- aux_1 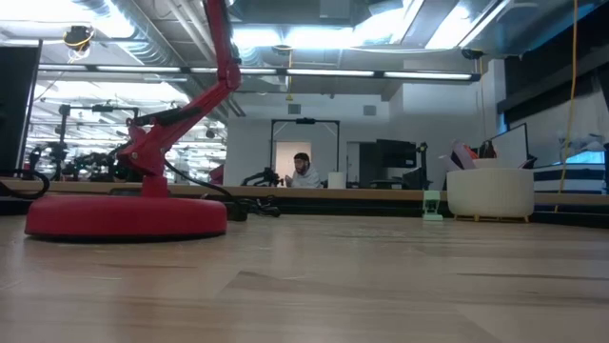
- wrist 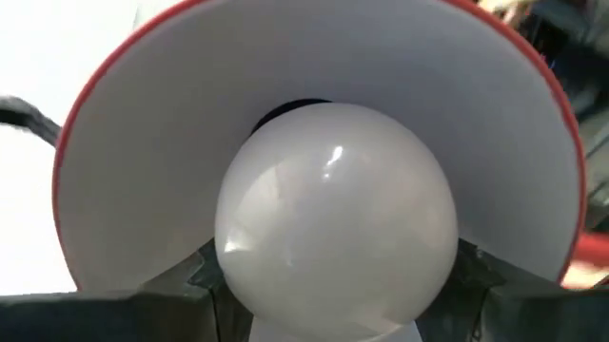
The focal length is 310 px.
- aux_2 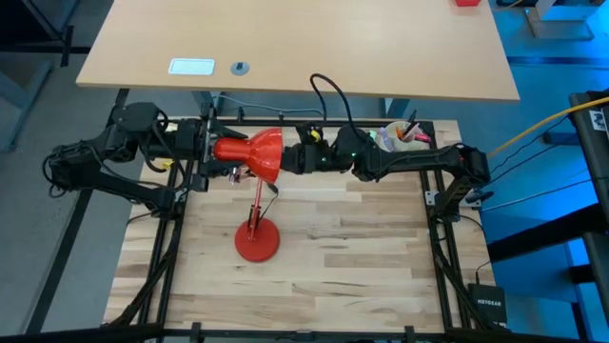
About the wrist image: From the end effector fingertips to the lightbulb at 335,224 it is 5.0 centimeters.
